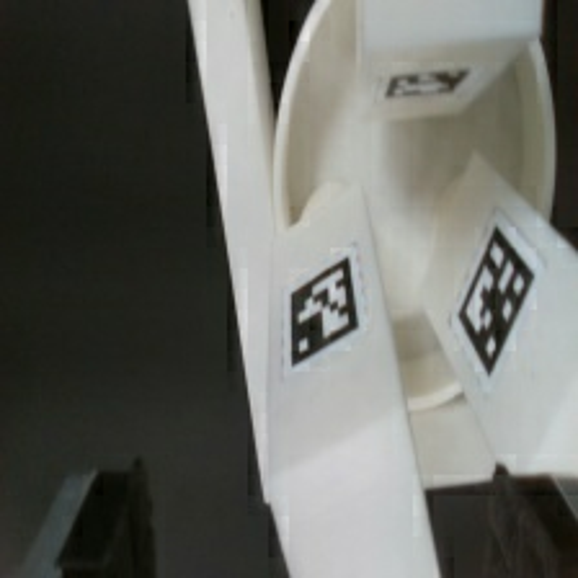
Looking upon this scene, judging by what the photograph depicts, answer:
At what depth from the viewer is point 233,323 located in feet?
0.674

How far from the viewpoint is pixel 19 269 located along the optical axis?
216mm

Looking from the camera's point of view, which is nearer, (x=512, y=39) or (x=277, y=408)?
(x=512, y=39)

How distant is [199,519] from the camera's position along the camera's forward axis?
23.2cm

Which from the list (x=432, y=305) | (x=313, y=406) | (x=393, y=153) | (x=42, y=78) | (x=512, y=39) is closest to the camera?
(x=512, y=39)

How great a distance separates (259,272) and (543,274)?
9.8 cm

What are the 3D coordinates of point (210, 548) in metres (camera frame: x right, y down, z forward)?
(-0.047, 0.085, 0.234)

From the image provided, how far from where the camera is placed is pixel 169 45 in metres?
0.183

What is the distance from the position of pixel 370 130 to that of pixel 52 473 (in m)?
0.211

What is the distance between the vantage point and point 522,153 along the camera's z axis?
0.503 ft

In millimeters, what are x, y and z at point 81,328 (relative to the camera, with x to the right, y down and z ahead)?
(-113, 13, 218)

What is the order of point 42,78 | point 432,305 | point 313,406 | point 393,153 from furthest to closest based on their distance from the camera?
point 42,78, point 393,153, point 432,305, point 313,406

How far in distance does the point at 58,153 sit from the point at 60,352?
0.062 metres

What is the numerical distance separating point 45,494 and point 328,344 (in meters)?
0.215

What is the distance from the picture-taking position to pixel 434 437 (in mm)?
168

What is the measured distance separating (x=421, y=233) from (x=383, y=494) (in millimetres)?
92

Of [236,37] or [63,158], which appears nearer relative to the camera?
[236,37]

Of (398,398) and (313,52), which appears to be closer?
(398,398)

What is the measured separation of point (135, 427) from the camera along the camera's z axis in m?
0.225

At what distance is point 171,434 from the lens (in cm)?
22.3

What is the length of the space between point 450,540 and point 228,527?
119 mm

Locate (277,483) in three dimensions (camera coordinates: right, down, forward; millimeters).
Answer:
(-4, 27, 97)

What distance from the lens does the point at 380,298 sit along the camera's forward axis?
0.359ft
